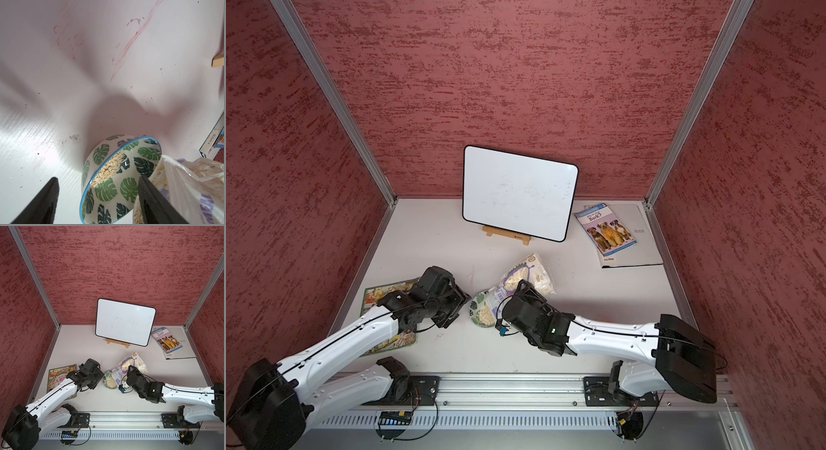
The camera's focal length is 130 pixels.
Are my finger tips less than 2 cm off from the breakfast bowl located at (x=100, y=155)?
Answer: Nope
